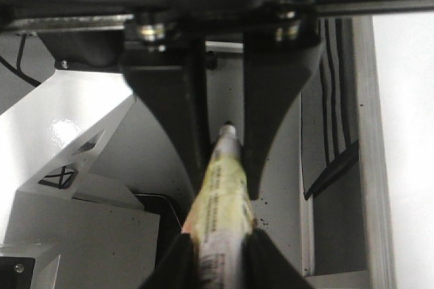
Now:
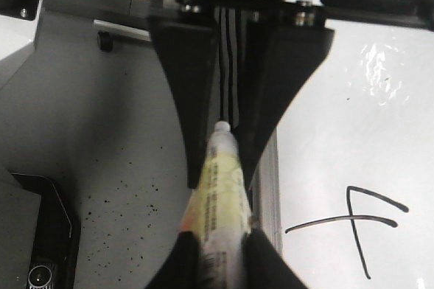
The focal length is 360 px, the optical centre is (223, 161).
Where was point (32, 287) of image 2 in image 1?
out of view
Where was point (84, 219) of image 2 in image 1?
hidden
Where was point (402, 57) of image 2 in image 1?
out of view
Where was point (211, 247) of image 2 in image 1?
moved
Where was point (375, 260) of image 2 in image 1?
out of view
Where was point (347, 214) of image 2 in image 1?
out of view
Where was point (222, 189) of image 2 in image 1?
moved
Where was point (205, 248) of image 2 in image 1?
moved
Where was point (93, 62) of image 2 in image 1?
hidden
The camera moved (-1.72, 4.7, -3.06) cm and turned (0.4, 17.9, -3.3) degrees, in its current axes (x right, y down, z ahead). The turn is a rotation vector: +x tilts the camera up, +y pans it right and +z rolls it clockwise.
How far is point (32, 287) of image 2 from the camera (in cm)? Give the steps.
In image 1: out of view, so can't triangulate
Depth ≈ 79.3 cm
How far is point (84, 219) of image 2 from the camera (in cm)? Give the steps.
In image 1: hidden, so can't triangulate
Depth ≈ 105.7 cm
